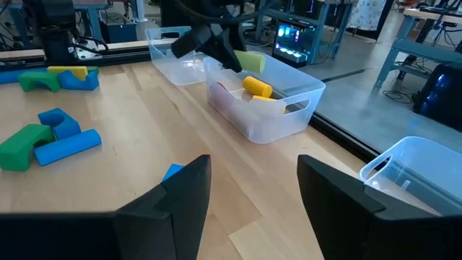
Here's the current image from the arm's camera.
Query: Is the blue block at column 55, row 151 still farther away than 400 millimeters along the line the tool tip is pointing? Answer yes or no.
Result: No
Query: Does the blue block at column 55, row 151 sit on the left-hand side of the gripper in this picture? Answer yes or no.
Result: Yes
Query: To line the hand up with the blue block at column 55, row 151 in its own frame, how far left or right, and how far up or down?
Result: 244 millimeters to the left and 80 millimeters down
